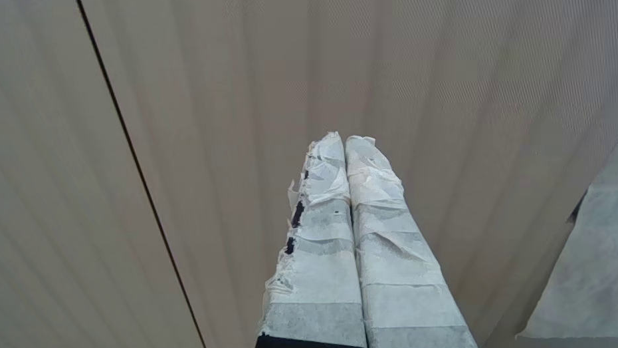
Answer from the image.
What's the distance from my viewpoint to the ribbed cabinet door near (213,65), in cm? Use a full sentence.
The distance from the camera to the ribbed cabinet door near (213,65) is 30.8cm.
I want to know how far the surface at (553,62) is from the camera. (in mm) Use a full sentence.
Seen from the camera, the surface at (553,62) lies at a depth of 301mm.
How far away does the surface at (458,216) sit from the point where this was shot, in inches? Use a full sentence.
Relative to the camera, the surface at (458,216) sits at a depth of 16.4in.
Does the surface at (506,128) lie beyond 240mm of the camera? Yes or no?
yes
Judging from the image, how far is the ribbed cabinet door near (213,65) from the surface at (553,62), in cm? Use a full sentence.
Measured point to point, the ribbed cabinet door near (213,65) and the surface at (553,62) are 24.0cm apart.
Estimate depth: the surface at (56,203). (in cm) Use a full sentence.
In this image, the depth of the surface at (56,203) is roughly 41.7cm.
